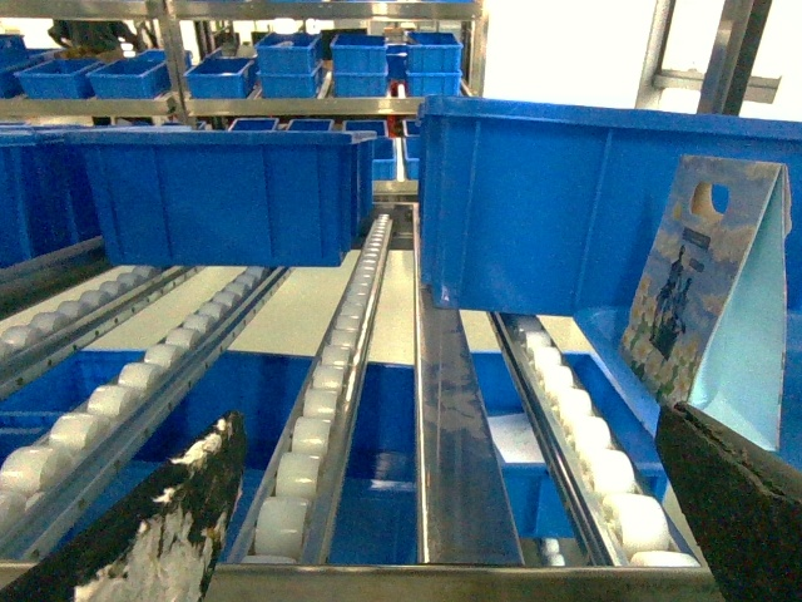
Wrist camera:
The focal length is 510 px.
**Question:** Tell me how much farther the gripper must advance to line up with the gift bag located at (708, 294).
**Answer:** Around 6.6 inches

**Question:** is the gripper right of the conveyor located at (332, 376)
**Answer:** Yes

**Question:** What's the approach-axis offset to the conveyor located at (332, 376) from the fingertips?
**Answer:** Around 9.1 inches

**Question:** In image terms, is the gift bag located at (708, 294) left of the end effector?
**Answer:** No

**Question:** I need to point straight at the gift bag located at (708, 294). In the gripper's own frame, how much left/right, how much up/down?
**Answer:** Right 6.1 inches / down 2.4 inches

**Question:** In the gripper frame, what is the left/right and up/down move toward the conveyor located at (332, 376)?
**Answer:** Left 2.7 inches / down 6.6 inches

